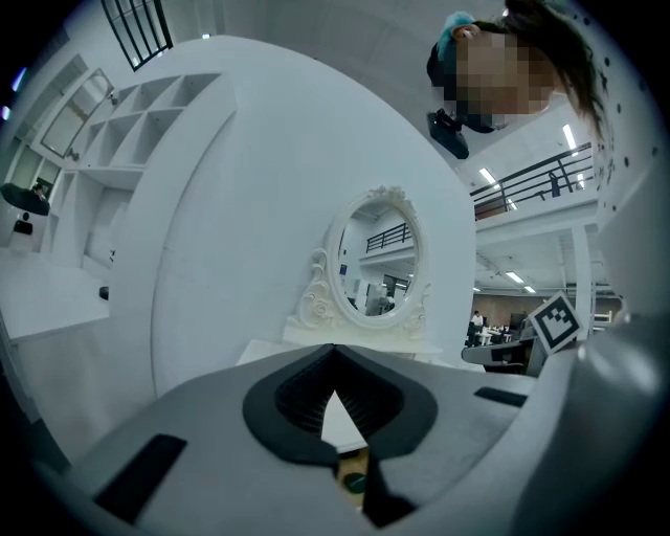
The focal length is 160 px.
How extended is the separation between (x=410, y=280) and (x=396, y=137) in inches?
36.81

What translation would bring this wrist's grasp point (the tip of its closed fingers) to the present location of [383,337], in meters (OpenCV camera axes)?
(0.223, 0.269, 0.570)

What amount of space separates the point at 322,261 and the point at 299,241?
0.433 feet

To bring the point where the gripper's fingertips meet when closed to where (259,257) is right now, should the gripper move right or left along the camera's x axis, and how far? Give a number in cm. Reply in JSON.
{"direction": "left", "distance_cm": 30.9}

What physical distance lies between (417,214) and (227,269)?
37.07 inches

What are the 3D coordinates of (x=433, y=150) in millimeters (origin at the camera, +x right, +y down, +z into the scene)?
(792, -935, 958)

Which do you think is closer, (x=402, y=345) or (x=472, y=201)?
(x=402, y=345)

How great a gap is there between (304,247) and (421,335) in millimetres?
737

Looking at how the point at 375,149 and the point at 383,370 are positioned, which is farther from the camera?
the point at 375,149

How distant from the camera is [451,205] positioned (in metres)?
0.940

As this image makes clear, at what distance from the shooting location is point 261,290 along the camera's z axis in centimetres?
60.1

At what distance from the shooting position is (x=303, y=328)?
590 mm

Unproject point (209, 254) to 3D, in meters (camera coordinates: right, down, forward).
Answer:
(-0.507, -0.054, 0.552)

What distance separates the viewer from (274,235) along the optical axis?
625 mm

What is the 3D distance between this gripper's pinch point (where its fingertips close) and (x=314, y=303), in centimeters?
51.3

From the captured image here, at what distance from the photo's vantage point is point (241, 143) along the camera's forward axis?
0.595m

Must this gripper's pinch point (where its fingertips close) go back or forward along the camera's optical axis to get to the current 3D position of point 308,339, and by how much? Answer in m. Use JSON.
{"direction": "forward", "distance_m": 0.403}

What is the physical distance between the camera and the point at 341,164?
0.716 metres

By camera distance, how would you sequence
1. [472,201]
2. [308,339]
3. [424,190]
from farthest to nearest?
1. [472,201]
2. [424,190]
3. [308,339]

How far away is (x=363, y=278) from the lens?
28.24 inches

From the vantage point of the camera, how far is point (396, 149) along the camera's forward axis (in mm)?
825

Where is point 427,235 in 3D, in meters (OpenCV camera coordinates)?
(0.544, -0.192, 0.831)

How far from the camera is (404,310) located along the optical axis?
2.386 ft

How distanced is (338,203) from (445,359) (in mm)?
1172

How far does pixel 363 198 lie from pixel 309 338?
0.634m

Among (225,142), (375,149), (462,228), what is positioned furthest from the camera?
(462,228)

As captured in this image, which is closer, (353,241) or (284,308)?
(284,308)
